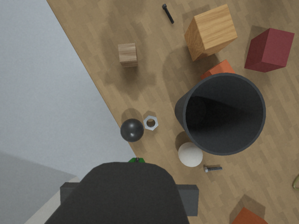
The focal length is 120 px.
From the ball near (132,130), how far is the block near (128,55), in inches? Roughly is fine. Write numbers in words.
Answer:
Five inches.
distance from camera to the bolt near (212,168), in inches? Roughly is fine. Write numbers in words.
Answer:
Nine inches.
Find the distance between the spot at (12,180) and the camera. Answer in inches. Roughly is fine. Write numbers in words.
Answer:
Forty-seven inches.
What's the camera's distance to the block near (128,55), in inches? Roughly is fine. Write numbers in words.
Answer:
Eight inches.
